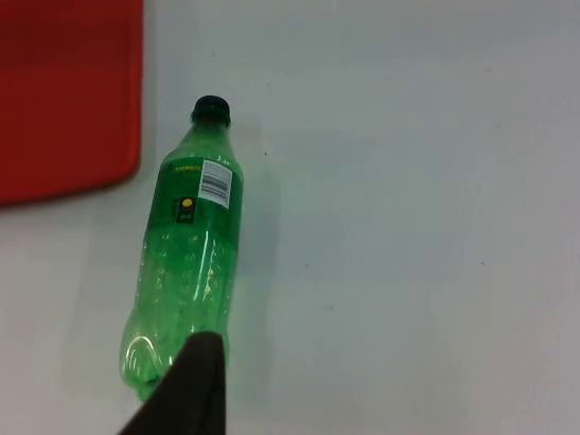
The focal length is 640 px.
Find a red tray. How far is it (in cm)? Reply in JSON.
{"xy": [33, 85], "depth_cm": 57.6}
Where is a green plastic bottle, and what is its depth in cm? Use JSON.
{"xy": [188, 260], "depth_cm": 39.3}
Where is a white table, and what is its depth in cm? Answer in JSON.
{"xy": [424, 192], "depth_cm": 50.5}
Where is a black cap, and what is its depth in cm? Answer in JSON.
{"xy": [210, 109], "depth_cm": 50.4}
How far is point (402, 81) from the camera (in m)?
0.587
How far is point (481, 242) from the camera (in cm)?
47.5
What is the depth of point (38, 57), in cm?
60.1
